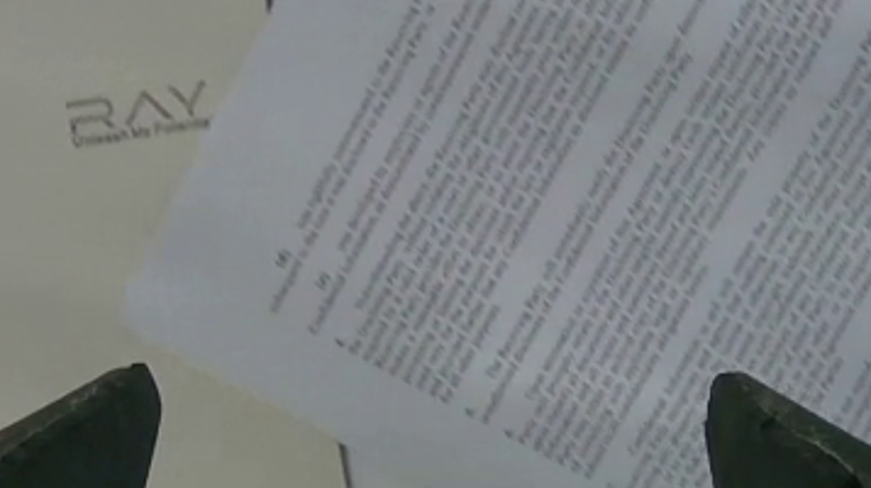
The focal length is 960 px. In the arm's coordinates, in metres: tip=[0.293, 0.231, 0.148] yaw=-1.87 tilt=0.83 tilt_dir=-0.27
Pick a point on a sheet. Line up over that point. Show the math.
Sheet: pixel (616, 113)
Spot straight below the gripper: (464, 320)
Offset right in the image ≈ 0.045 m
Offset up in the image ≈ 0.059 m
Image right, in the arm's axes = (cos(yaw), sin(yaw)) = (cos(-1.87), sin(-1.87)) = (-0.295, -0.956)
Image up, in the arm's axes = (-sin(yaw), cos(yaw)) = (0.956, -0.295)
Move = offset right × image right + offset up × image up = 0.045 × (-0.295, -0.956) + 0.059 × (0.956, -0.295) = (0.043, -0.060) m
New position = tip + move = (0.293, 0.231) + (0.043, -0.060) = (0.336, 0.171) m
Distance to move = √(0.043² + (-0.060)²) = 0.074 m
Lined up before moving (within 0.02 m)? 0.074 ≥ 0.02, so no
